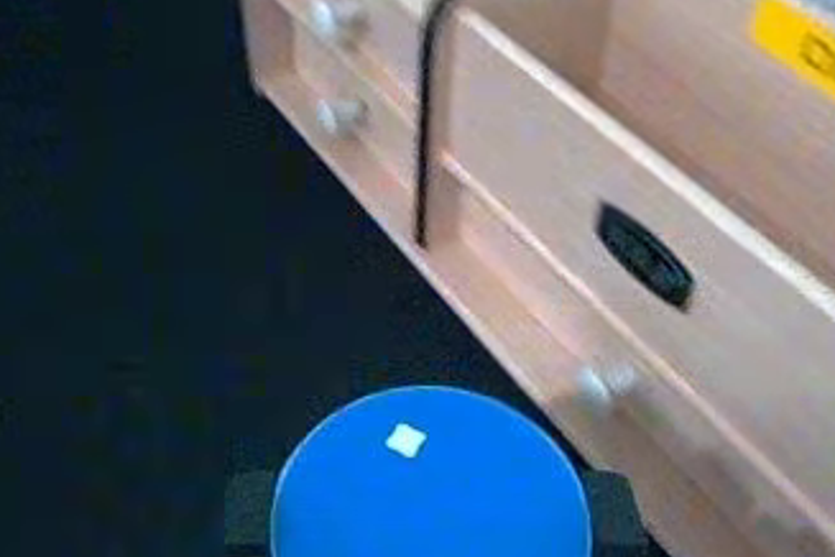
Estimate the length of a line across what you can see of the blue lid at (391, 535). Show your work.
Physical size ≈ 4.6 cm
Edge pixels: (274, 535), (591, 535)
Size in the image = 591 − 274 = 317 px
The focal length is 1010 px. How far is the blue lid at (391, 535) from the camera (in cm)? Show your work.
Distance = focal length × physical size / size in the image = 1010 × 4.6 / 317 = 14.7 cm
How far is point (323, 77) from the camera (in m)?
0.357
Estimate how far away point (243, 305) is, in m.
0.307
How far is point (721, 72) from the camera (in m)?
0.263
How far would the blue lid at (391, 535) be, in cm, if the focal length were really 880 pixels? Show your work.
Distance = focal length × physical size / size in the image = 880 × 4.6 / 317 = 12.8 cm
